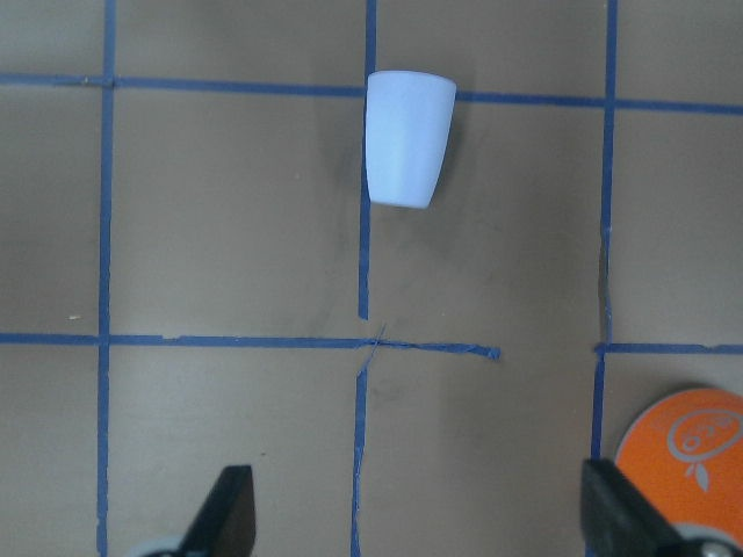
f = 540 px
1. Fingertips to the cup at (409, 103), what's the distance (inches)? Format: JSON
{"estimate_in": 13.6}
